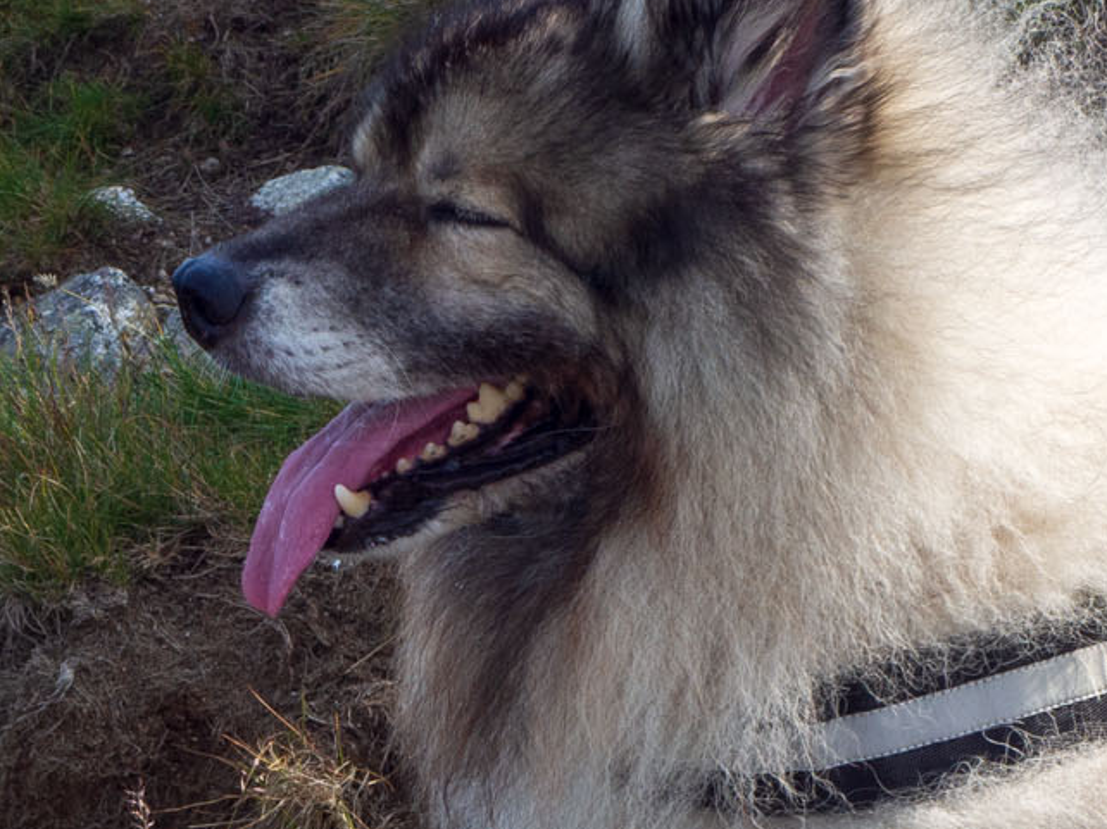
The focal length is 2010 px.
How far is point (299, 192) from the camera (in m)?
5.699
